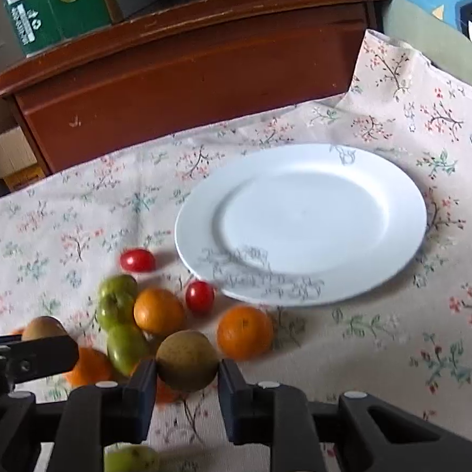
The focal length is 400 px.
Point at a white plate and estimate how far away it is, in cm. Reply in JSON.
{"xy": [317, 224], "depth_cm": 30.6}
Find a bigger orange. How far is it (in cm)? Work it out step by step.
Location: (159, 313)
Opposite edges: (133, 312), (184, 312)
Apparent size = 184 - 133 = 51 px
Actual size ≈ 3.3 cm
Distance from the camera = focal length · actual size / apparent size = 400 · 3.3 / 51 = 25.9 cm
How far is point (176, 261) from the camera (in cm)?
32.8
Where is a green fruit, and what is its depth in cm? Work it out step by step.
Location: (126, 342)
Opposite edges: (110, 361), (140, 331)
Apparent size = √((140 - 110)² + (361 - 331)²) = 42 px
Actual size ≈ 2.7 cm
Distance from the camera = focal length · actual size / apparent size = 400 · 2.7 / 42 = 25.7 cm
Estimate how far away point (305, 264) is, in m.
0.28
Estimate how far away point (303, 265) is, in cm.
27.9
